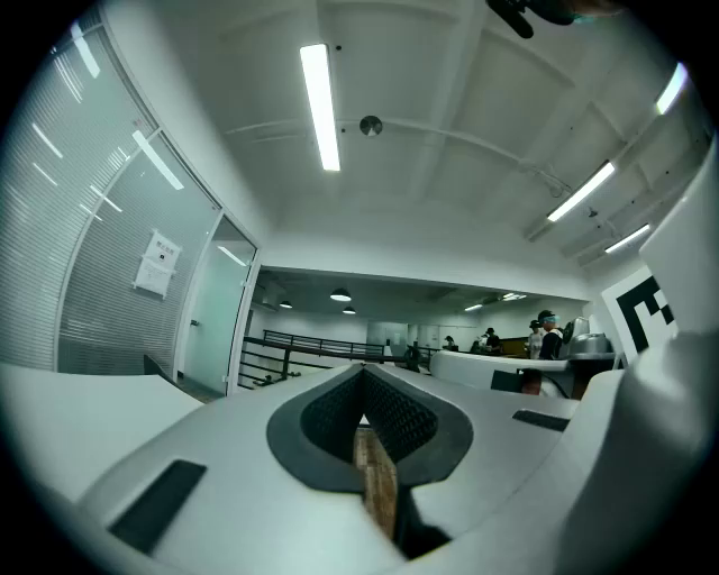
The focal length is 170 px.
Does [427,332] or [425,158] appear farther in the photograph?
[427,332]

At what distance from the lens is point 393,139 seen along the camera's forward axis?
216.3 centimetres

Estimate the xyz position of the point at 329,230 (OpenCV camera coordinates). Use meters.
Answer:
(-0.602, -0.955, 2.996)

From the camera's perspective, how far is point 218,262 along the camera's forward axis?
1.848m

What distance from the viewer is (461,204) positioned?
3.246 meters

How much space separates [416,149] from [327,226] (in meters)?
2.024

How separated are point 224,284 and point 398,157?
3.358 metres

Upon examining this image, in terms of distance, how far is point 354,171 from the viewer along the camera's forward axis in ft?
9.018

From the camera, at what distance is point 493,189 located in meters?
2.694

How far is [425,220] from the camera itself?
3.123 metres

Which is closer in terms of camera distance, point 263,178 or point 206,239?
point 206,239

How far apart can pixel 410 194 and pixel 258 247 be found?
9.880 ft

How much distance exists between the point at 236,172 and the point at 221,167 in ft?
0.885

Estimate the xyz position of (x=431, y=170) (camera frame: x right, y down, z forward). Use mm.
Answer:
(1222, -1999, 2563)

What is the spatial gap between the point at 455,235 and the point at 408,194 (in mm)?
1242

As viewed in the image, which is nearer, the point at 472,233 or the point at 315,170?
the point at 315,170

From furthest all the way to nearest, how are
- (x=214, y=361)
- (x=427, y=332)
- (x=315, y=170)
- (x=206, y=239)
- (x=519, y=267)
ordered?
(x=427, y=332), (x=519, y=267), (x=315, y=170), (x=214, y=361), (x=206, y=239)

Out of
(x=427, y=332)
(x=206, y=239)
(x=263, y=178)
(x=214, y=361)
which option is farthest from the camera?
(x=427, y=332)

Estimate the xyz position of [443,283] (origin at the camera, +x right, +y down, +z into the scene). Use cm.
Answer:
(139.5, 1.1, 278.8)

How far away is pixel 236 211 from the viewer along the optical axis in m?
1.907

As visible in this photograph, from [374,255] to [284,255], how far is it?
5.171 ft

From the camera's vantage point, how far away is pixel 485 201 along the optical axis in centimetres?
300.7

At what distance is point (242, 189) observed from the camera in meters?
1.906
